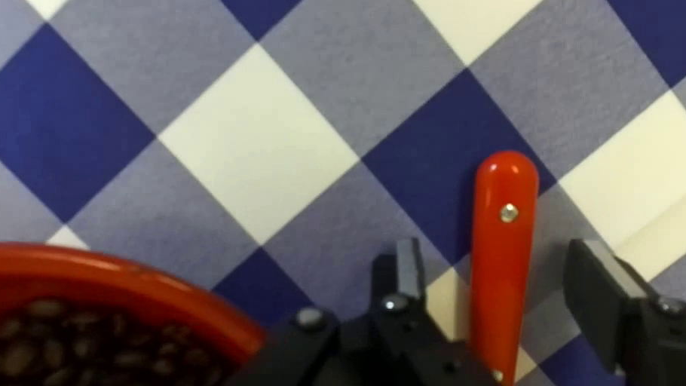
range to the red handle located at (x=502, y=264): 16.0 cm
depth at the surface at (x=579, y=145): 16.3 cm
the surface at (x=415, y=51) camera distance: 16.2 cm
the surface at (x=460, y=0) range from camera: 15.8 cm
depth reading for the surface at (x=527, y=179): 15.6 cm
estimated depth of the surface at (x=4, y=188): 18.0 cm
